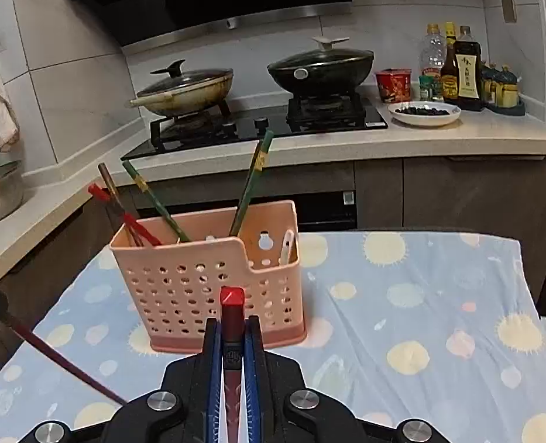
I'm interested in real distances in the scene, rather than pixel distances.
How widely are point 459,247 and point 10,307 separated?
828 millimetres

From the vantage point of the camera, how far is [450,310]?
1.274ft

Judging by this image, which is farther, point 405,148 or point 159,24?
point 159,24

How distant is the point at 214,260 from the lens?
12.96 inches

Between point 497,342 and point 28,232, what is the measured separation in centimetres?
84.4

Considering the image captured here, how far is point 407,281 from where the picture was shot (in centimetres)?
44.9

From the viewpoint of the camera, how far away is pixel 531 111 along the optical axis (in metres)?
0.890

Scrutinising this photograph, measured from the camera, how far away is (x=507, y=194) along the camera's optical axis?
2.612 ft

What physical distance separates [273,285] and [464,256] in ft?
0.978

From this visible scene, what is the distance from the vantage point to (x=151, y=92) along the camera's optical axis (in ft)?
3.294

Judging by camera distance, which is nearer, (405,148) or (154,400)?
(154,400)

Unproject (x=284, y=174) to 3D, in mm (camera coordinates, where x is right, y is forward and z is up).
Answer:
(29, 864, 112)

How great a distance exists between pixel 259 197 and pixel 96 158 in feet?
1.977

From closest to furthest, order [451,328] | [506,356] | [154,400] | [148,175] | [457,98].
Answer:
1. [154,400]
2. [506,356]
3. [451,328]
4. [148,175]
5. [457,98]

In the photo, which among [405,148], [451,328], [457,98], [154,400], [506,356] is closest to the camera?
[154,400]

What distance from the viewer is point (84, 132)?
1.054 m

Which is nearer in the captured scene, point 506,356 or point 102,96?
point 506,356

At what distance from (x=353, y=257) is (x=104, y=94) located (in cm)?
110.7

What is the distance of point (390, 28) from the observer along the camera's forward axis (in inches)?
45.35

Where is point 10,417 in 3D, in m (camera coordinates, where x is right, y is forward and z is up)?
(-0.304, 0.296, -0.231)

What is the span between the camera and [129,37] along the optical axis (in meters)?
1.188

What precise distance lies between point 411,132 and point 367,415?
0.701 metres

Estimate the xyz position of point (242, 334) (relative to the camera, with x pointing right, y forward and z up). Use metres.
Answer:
(-0.009, 0.111, -0.036)
